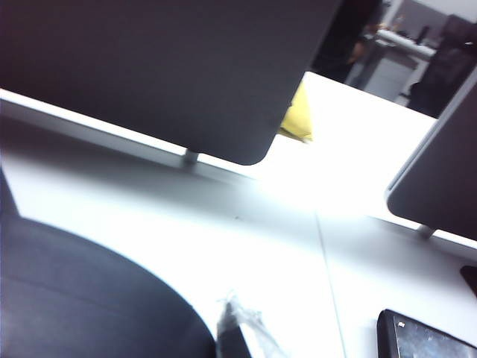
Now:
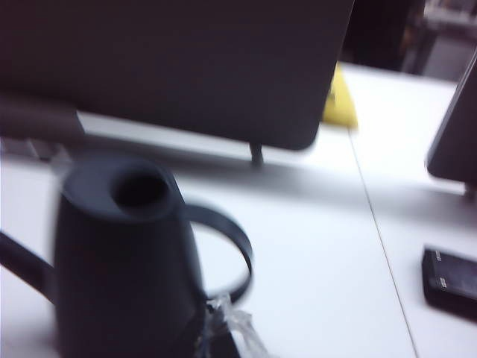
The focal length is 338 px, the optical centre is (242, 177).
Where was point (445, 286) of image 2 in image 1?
out of view
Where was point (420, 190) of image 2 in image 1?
[375, 223]
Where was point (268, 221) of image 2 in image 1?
[193, 251]
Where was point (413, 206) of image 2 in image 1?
[367, 244]
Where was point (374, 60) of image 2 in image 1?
[325, 65]
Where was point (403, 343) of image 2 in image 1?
out of view
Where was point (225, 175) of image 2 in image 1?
[144, 175]
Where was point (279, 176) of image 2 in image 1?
[215, 182]
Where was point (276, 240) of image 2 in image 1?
[199, 283]
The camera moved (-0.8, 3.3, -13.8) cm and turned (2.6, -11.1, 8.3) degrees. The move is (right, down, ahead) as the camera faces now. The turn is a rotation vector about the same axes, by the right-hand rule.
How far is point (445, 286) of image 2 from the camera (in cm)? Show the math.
In image 1: out of view, so can't triangulate
Estimated depth ≈ 40.3 cm
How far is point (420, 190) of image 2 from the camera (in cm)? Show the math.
In image 1: (375, 223)
Lens distortion: small
Without the rotation = (375, 223) rotated by (-2.6, 11.1, -8.3) degrees = (466, 217)
Shift in x = 466 − 420 = 46 px
Pixels from centre = 466 − 242 = 224 px
Depth = (focal length × move right − pixels from centre × move ahead) / shift = (338 × (-0.8) − 224 × (-13.8)) / 46 = (-270.4 − (-3091.2)) / 46 = 2820.8 / 46 = 61.3 cm
